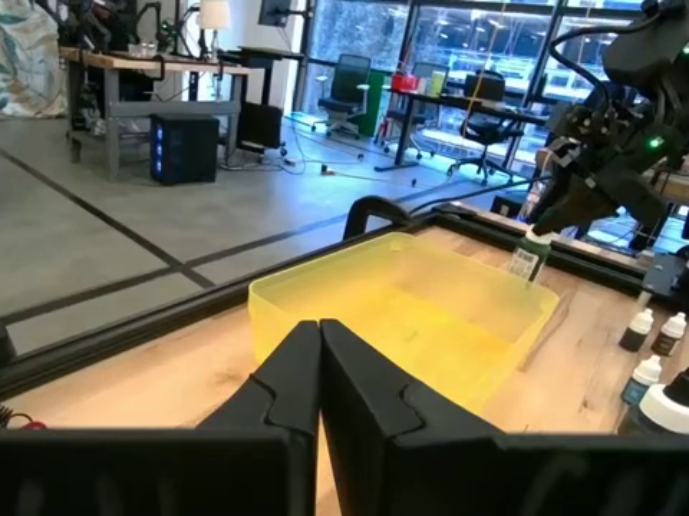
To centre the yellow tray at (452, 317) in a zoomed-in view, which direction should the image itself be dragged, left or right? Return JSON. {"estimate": "left"}
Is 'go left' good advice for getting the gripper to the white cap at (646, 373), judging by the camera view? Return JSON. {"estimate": "no"}
